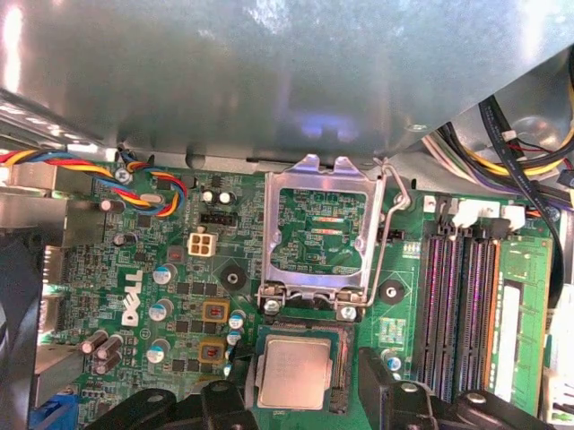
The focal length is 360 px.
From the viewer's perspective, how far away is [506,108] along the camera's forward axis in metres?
0.182

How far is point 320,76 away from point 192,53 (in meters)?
0.026

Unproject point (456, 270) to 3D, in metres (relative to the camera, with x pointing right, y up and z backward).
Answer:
(0.079, -0.024, -0.165)

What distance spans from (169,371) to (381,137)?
0.141 meters

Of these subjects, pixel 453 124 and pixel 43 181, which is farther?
pixel 453 124

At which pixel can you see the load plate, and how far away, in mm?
(314, 170), 141 mm

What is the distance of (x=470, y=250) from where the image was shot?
16.4 centimetres

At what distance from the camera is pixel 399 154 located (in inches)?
7.06

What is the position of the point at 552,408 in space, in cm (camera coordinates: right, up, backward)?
(11.0, -7.9, -14.6)

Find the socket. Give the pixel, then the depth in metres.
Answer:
(340, 382), 0.165 metres

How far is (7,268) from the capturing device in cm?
10.4

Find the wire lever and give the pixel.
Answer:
[382,248]

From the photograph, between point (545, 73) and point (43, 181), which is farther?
point (545, 73)

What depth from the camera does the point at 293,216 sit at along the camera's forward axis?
0.169 m

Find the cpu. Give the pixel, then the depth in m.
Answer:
[293, 372], 0.156 m

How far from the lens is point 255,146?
148 mm

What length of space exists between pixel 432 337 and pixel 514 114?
12.2cm

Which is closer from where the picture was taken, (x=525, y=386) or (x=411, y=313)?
(x=525, y=386)

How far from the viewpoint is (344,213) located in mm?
170

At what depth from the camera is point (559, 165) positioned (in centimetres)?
16.4

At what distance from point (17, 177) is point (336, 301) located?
0.470 feet
